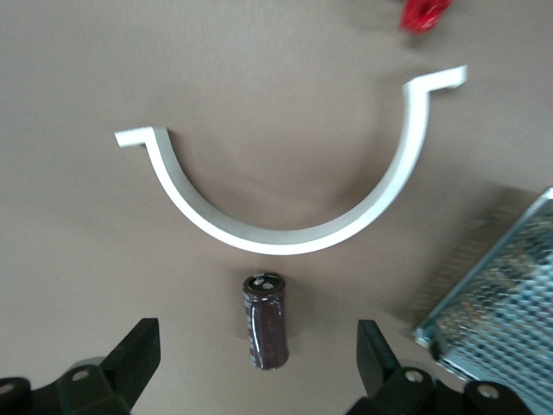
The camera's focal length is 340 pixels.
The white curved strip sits 69 millimeters from the gripper's fingertips.
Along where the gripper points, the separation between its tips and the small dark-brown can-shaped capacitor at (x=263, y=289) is 65 millimeters.
